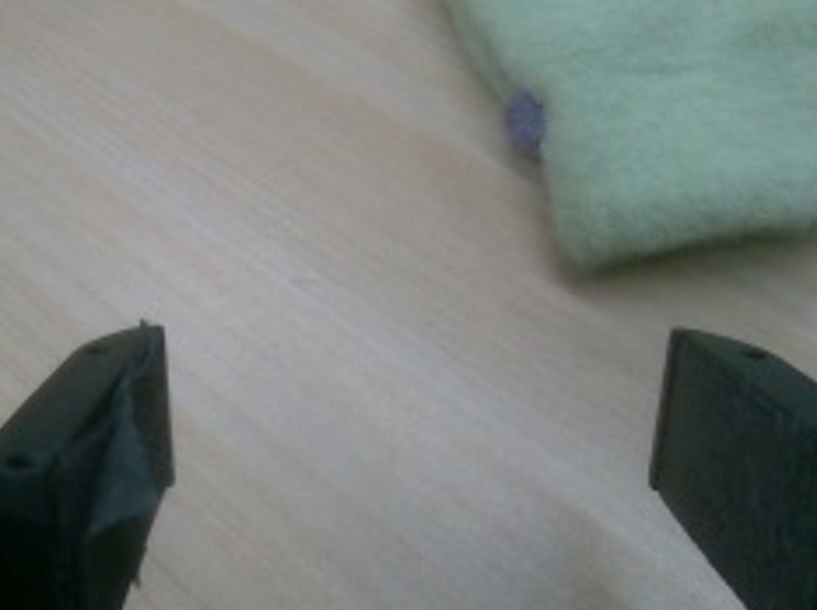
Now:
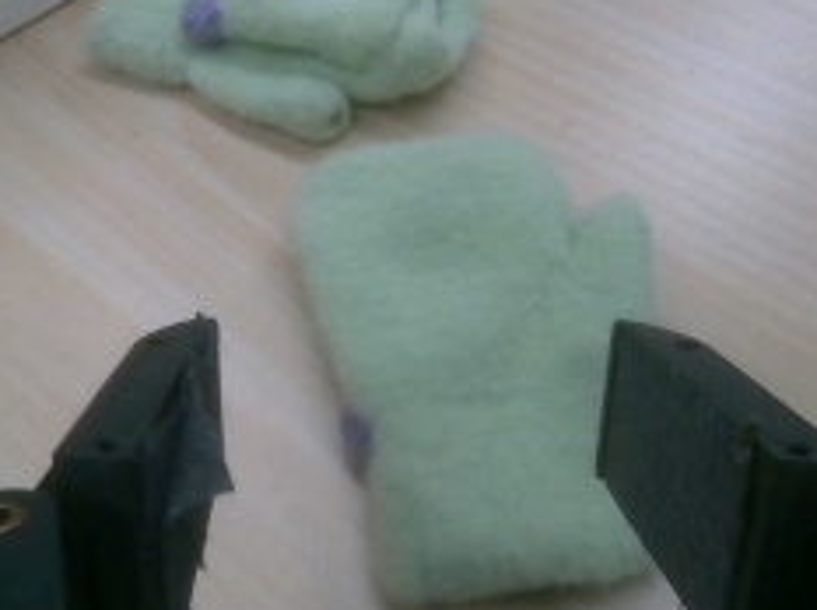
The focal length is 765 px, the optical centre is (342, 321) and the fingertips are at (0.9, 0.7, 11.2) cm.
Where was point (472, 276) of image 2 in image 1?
out of view
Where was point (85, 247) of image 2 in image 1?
out of view
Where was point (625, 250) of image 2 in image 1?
out of view
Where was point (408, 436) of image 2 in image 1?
[586, 100]
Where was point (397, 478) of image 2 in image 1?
[578, 138]
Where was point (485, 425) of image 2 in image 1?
[662, 94]
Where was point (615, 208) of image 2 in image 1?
out of view
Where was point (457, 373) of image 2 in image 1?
[630, 46]
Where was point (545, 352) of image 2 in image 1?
[716, 32]
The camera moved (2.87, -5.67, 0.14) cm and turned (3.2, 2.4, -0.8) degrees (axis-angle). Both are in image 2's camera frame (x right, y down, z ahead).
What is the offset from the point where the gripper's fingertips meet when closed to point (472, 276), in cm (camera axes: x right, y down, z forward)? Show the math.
Same point in image 1: out of view, so can't triangulate
Depth by eye: about 16.9 cm
Right of the camera = (x - centre x) * depth / focal length = (472 - 342) * 16.9 / 765 = 2.9 cm
Down from the camera = (y - centre y) * depth / focal length = (276 - 321) * 16.9 / 765 = -1.0 cm
From the fingertips = (right, down, depth) - fingertips = (2.9, -1.0, 16.9) - (0.9, 0.7, 11.2) = (2.0, -1.7, 5.7) cm
Is that point where the fingertips would close? no
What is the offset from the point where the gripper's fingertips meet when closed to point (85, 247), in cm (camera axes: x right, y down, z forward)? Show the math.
Same point in image 1: out of view, so can't triangulate
Depth by eye: about 20.5 cm
Right of the camera = (x - centre x) * depth / focal length = (85 - 342) * 20.5 / 765 = -6.9 cm
Down from the camera = (y - centre y) * depth / focal length = (247 - 321) * 20.5 / 765 = -2.0 cm
From the fingertips = (right, down, depth) - fingertips = (-6.9, -2.0, 20.5) - (0.9, 0.7, 11.2) = (-7.8, -2.7, 9.3) cm
Is that point where the fingertips would close? no
